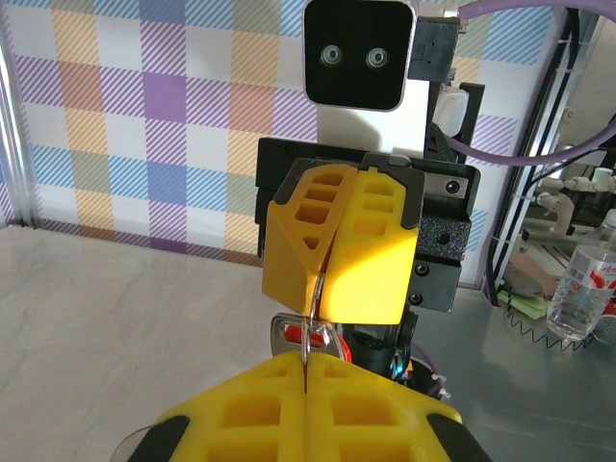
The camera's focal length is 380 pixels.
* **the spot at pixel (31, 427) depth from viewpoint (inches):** 15.6
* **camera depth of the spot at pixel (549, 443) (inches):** 17.8
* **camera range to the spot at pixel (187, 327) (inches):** 22.5
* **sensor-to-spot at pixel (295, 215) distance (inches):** 4.8
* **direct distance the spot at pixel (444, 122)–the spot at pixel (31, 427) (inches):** 21.8
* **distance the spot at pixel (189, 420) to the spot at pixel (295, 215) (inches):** 2.9
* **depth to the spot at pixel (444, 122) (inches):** 16.5
